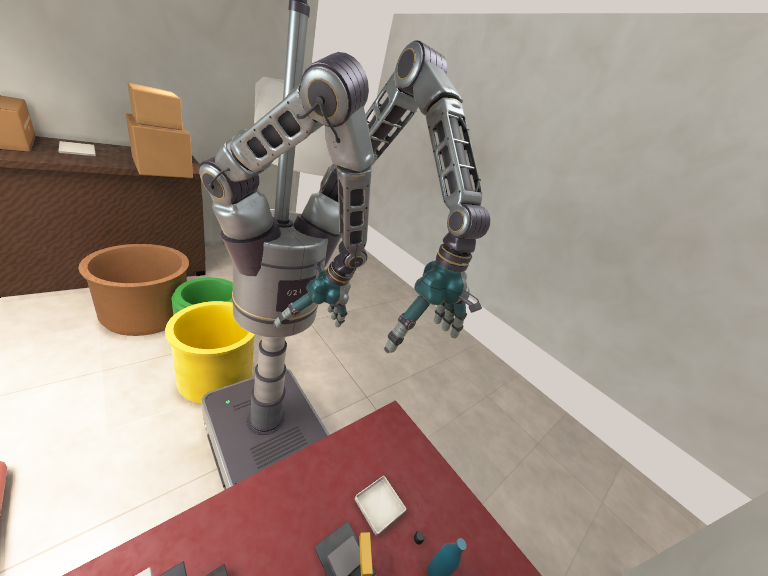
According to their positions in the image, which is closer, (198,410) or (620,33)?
(198,410)

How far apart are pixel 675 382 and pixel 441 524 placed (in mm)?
2940

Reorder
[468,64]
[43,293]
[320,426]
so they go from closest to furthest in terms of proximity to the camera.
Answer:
[320,426]
[43,293]
[468,64]

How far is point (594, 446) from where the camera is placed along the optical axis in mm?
2543

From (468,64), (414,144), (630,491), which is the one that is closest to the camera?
(630,491)

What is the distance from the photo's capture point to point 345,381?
8.088 ft

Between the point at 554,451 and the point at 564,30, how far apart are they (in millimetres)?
3842

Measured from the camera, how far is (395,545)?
38.04 inches

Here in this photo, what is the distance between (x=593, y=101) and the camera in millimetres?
2869

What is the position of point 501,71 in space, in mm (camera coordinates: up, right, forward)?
(2457, 1333, 3462)

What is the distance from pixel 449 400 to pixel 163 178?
302.2cm

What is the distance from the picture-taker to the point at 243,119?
3.212 meters

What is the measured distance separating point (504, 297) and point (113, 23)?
4468 millimetres

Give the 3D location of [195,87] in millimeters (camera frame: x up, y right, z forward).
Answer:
(1869, -1757, 2844)

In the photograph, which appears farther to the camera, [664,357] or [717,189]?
[664,357]

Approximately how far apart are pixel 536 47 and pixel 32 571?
16.733 ft

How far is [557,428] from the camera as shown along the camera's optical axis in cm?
260.9

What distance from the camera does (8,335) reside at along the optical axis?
81.73 inches

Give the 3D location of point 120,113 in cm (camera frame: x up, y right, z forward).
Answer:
(150.9, -227.8, 263.8)

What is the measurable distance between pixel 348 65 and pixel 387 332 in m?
2.707

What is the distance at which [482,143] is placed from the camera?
3.765 m

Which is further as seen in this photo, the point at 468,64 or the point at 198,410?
the point at 468,64

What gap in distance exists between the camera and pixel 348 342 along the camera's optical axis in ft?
9.394
